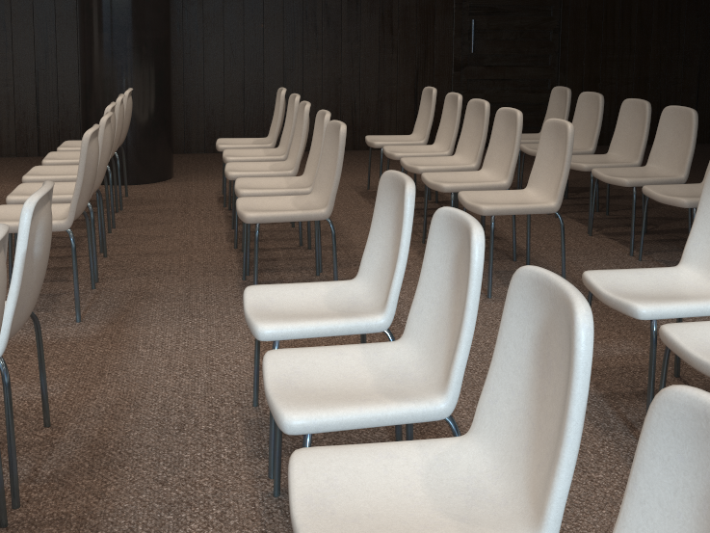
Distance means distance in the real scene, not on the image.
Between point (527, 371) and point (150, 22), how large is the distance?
19.8 feet

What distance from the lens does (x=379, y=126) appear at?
9.39 metres

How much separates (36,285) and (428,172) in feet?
11.0

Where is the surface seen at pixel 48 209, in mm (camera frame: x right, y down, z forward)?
(-946, -176, 2616)

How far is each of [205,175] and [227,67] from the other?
1.69 meters

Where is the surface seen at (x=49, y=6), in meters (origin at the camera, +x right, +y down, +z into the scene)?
(-3.13, -2.64, 8.35)

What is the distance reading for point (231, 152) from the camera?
20.1 ft

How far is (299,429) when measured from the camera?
209cm

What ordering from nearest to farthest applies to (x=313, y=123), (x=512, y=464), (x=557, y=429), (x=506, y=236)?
(x=557, y=429)
(x=512, y=464)
(x=506, y=236)
(x=313, y=123)

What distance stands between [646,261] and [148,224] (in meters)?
3.31

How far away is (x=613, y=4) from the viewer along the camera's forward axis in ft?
31.3

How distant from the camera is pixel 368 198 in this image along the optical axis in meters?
6.89

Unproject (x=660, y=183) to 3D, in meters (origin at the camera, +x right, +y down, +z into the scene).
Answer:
(1.90, -0.51, 5.23)

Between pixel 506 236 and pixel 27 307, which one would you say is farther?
pixel 506 236

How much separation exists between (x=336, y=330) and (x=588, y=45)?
793 cm

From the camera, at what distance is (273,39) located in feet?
29.2

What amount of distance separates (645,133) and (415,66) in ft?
13.2

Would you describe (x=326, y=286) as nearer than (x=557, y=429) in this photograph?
No

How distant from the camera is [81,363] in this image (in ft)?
11.8

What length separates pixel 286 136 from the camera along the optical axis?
6.20 m

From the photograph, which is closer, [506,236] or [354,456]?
[354,456]

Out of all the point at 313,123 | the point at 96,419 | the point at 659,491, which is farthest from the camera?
the point at 313,123

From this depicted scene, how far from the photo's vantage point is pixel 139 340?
3.84m
